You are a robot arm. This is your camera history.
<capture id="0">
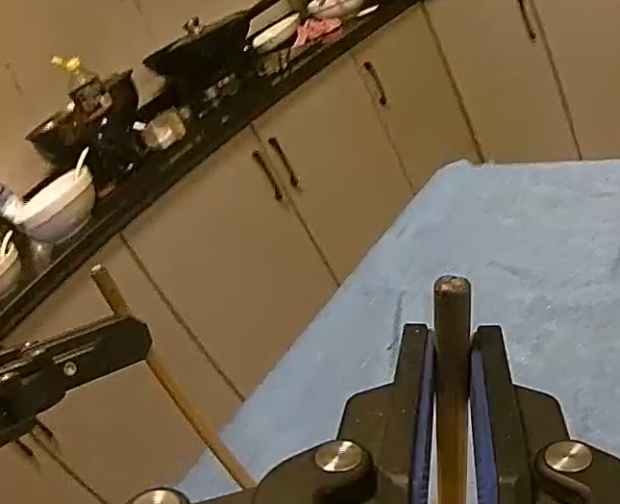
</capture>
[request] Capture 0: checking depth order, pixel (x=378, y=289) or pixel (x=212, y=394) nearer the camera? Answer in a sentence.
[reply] Pixel (x=378, y=289) is closer.
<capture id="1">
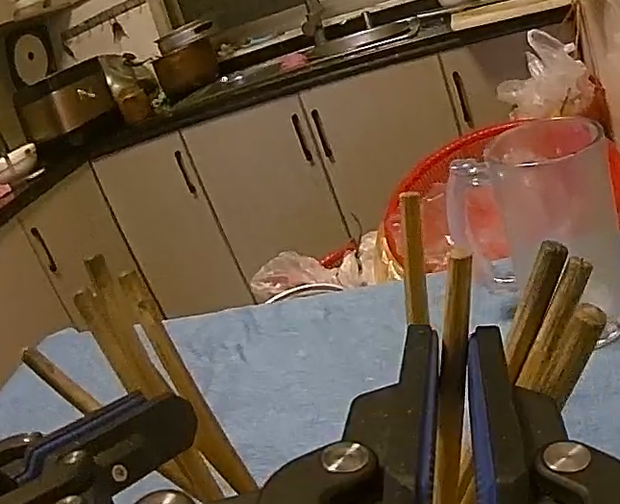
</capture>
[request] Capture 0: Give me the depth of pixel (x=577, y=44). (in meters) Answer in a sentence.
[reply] That's 1.40 metres.
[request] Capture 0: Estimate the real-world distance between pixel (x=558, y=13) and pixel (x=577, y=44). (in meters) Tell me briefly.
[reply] Just about 0.10 metres.
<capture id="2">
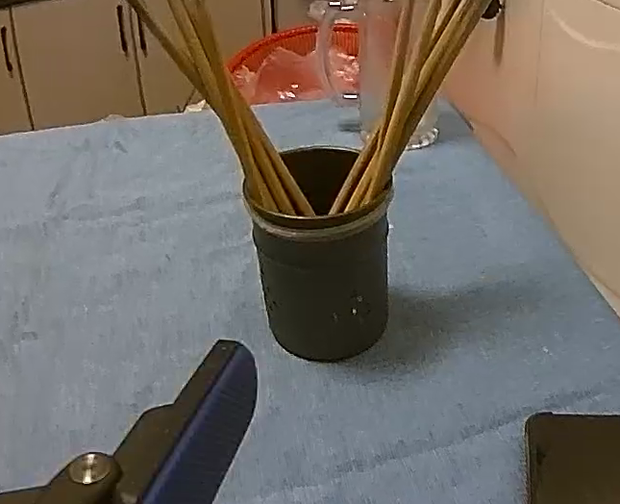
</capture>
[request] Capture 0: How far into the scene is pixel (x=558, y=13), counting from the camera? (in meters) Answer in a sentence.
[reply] Pixel (x=558, y=13) sits about 1.38 metres away.
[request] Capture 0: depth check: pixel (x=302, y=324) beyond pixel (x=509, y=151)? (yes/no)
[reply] No
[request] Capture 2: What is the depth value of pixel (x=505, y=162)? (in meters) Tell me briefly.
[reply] 0.79 metres, roughly.
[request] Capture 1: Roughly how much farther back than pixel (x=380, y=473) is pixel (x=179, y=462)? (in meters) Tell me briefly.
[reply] About 0.11 metres further away.
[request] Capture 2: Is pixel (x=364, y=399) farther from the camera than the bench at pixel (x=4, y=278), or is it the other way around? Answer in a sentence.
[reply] It's the bench at pixel (x=4, y=278).
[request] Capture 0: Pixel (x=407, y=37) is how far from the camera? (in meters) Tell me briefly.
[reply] Estimated at 1.60 metres.
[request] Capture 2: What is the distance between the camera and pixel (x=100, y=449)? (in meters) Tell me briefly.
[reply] Approximately 0.30 metres.
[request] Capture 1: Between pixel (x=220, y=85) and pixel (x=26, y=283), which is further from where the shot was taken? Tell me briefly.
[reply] Farther: pixel (x=220, y=85)
